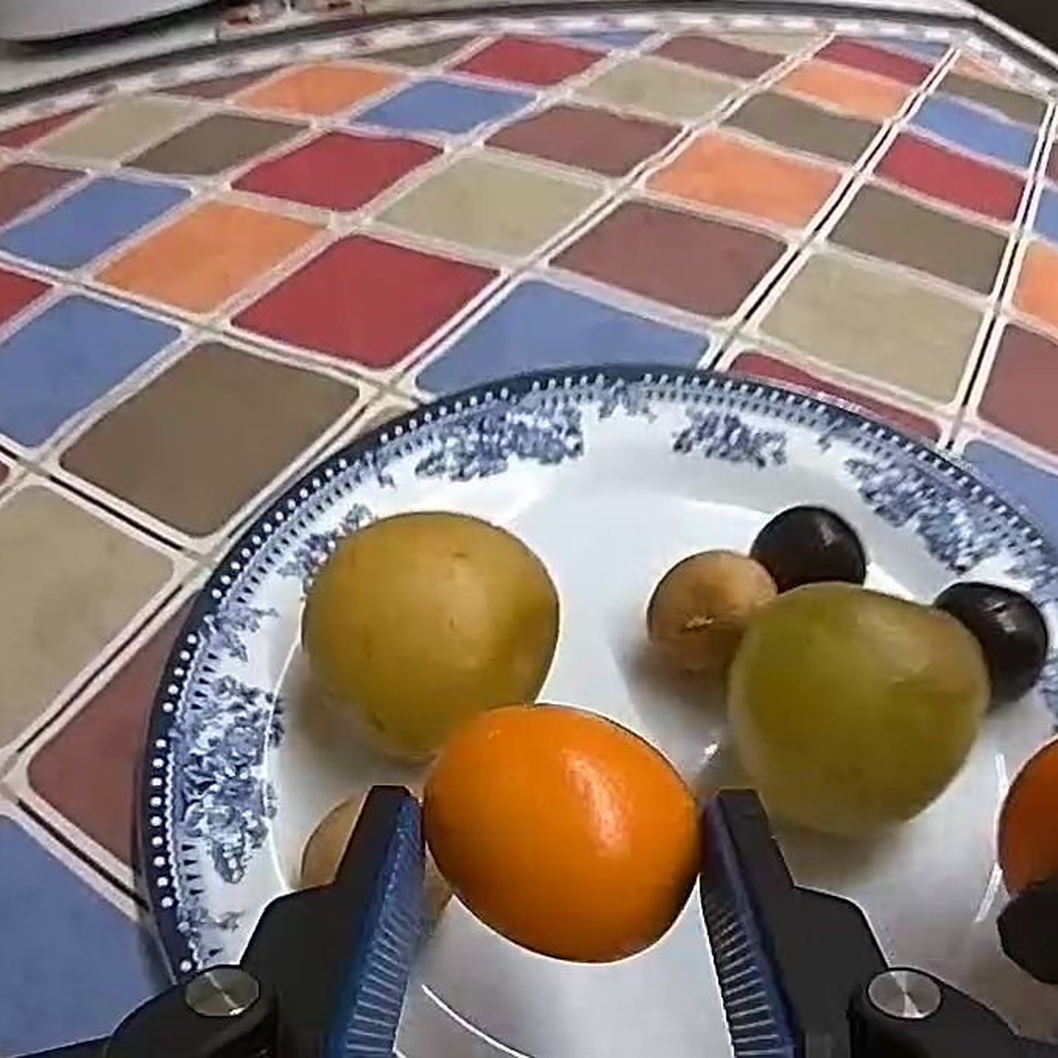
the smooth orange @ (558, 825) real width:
34 mm
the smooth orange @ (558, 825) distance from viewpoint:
104 mm
